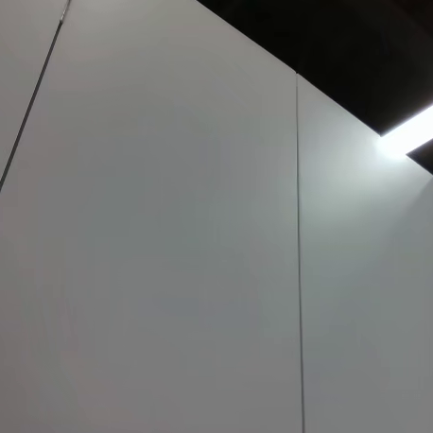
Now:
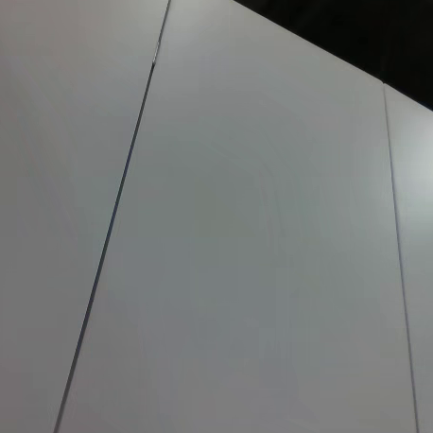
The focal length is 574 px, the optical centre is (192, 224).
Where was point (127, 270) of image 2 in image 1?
[12, 239]
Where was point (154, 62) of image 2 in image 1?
[62, 20]
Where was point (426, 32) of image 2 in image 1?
[346, 34]
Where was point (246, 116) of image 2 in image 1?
[157, 90]
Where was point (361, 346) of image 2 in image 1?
[253, 331]
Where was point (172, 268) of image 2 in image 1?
[63, 241]
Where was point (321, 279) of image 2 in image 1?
[220, 262]
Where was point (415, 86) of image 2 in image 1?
[331, 86]
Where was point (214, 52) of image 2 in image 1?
[129, 19]
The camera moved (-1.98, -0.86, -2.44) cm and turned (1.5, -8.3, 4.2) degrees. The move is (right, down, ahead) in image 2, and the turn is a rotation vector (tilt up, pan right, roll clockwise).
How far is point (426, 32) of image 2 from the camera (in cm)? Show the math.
In image 1: (346, 34)
Lens distortion: small
Without the rotation = (346, 34) rotated by (-1.5, 8.3, -4.2) degrees = (423, 27)
Parallax in y = 27 - 32 = -5 px, too small to triangulate
Depth by eye: about 227.2 cm
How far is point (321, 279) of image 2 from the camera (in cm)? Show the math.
In image 1: (220, 262)
Lens distortion: small
Without the rotation = (220, 262) rotated by (-1.5, 8.3, -4.2) degrees = (308, 273)
Parallax in x = 308 - 321 = -13 px
Pixels from centre = 308 - 192 = 116 px
Depth = (focal length * move right - pixels from centre * move ahead) / parallax = (574 * (-1.98) - 116 * (-2.44)) / (-13) = (-1136.52 - (-283.04)) / (-13) = -853.48 / (-13) = 65.7 cm
